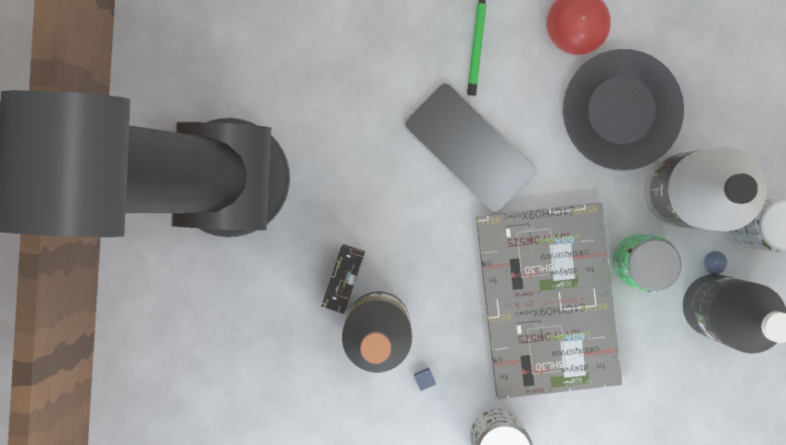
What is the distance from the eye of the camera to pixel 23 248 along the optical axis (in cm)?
144.4

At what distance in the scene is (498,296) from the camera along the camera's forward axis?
172.0 centimetres

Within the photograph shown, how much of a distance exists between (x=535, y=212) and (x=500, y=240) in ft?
0.172

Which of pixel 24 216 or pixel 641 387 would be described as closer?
pixel 24 216

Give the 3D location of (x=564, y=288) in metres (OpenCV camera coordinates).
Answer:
(0.204, 0.079, 1.720)

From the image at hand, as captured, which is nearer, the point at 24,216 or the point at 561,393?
the point at 24,216

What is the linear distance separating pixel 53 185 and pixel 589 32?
2.415 ft

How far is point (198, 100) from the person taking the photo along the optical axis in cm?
174.1

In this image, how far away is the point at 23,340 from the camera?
1.445 metres

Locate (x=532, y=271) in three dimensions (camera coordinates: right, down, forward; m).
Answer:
(0.165, 0.058, 1.719)

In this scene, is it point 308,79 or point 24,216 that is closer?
point 24,216

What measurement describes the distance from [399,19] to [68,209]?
671 mm

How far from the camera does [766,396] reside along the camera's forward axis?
1.747 meters

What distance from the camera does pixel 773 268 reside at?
1.745m

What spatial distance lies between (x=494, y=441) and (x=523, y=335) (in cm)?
15.2

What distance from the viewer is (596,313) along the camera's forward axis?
1.720 metres

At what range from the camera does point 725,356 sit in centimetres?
174.7
